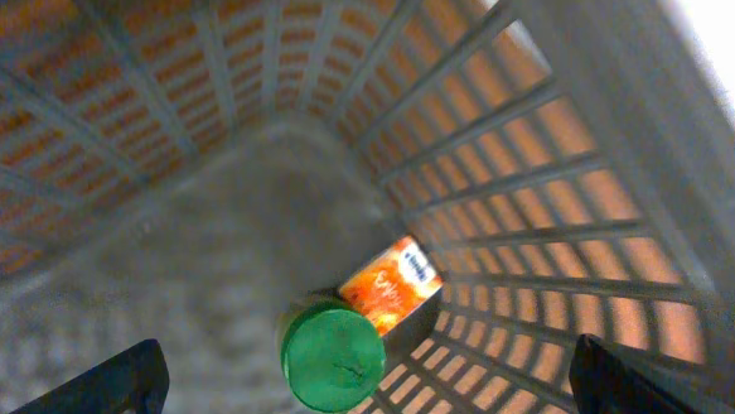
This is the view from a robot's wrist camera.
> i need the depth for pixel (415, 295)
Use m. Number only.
0.341
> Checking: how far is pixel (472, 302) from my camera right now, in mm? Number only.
312
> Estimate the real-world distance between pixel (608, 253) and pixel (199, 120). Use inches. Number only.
9.7
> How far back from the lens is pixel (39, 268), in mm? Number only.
281
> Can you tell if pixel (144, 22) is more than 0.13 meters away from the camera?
yes
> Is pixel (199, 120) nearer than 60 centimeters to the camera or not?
yes
